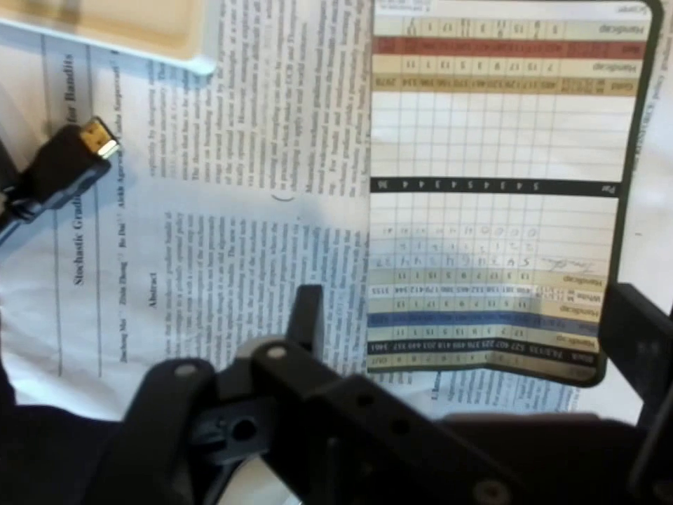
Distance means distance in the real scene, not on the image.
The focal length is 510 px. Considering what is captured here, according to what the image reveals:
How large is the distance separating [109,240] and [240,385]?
0.425 feet

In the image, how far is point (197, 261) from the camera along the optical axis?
0.218 metres

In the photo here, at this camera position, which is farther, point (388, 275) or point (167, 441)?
point (388, 275)

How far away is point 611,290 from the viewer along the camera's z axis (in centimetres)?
15.0

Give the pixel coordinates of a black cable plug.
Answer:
(67, 165)

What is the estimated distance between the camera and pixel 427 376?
0.757 ft

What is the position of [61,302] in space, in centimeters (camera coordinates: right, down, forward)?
(-11.5, 2.1, 22.3)

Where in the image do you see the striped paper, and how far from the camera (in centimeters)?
(492, 132), 19.9 centimeters

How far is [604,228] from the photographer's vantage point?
0.684 feet

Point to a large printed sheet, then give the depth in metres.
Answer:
[254, 231], 0.213 metres

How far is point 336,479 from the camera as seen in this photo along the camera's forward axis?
0.097 metres

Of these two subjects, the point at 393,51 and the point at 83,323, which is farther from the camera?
the point at 83,323

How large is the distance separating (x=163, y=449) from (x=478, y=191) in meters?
0.158

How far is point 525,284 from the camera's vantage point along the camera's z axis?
21.7 centimetres

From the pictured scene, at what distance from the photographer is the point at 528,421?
0.310ft

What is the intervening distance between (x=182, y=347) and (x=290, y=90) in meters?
0.118

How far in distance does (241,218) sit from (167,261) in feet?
0.119

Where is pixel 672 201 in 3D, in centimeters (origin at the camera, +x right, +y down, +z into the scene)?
(13.9, -2.1, 20.4)

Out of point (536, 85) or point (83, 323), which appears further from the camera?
point (83, 323)

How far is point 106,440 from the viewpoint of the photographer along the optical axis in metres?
0.242
